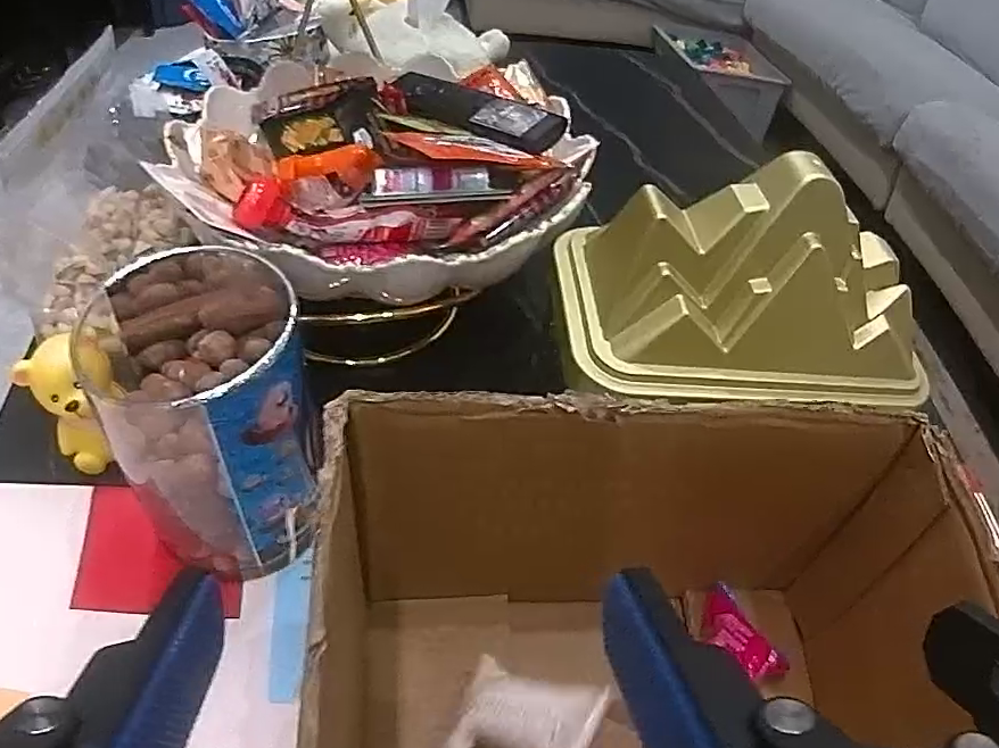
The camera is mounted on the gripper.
- If something struck the snack jar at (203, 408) on its right as seen in the photo, would the snack jar move toward the middle or the edge of the frame?
- The edge
- If this image were displayed normally, would the snack jar show up on the right or left half?
- Left
